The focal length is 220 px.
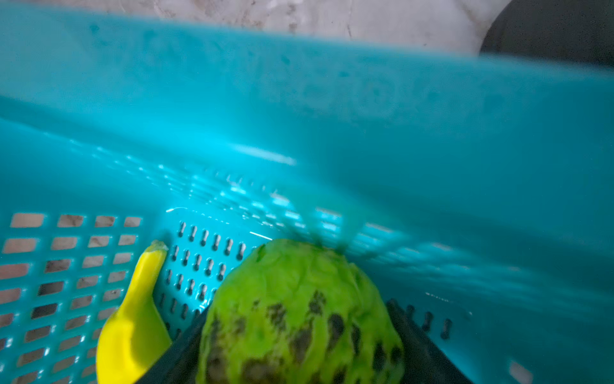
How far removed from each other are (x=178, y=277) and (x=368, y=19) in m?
0.195

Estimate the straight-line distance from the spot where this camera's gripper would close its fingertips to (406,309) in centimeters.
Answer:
5.9

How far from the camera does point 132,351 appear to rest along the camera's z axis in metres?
0.114

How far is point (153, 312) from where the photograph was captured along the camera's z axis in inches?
5.27

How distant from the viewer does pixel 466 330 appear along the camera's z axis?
105 millimetres

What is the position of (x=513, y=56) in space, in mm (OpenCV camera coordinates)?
(99, -59, 100)

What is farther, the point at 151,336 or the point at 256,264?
the point at 151,336

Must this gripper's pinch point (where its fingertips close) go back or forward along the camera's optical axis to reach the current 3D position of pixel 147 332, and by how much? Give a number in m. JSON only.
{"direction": "forward", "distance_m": 0.029}

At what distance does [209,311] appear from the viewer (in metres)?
0.068

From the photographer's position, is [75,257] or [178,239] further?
[178,239]

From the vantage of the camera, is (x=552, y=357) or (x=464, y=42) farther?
(x=464, y=42)

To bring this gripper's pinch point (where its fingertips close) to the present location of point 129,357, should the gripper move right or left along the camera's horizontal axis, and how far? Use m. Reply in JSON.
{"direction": "left", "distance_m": 0.090}

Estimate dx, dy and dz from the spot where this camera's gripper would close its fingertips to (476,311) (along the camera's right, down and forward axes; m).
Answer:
(0.085, 0.004, 0.009)

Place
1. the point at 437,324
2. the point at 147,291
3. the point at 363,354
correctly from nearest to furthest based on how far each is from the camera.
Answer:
1. the point at 363,354
2. the point at 437,324
3. the point at 147,291

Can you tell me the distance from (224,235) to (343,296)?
92mm

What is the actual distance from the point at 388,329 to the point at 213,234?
0.360 ft

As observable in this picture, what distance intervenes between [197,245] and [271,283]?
0.304ft

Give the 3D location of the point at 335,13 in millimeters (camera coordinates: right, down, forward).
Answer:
(21, -105, 136)

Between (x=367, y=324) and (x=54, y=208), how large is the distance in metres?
0.142

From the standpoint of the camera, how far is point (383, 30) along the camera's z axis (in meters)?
0.129

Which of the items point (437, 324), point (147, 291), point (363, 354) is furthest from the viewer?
point (147, 291)

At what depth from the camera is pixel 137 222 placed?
0.448 ft

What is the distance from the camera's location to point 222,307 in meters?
0.065

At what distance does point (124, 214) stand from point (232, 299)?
102mm

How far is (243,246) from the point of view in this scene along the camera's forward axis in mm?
135

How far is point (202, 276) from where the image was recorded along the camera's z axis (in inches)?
5.37

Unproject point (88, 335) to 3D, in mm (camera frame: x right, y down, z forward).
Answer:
(-122, 77, 121)
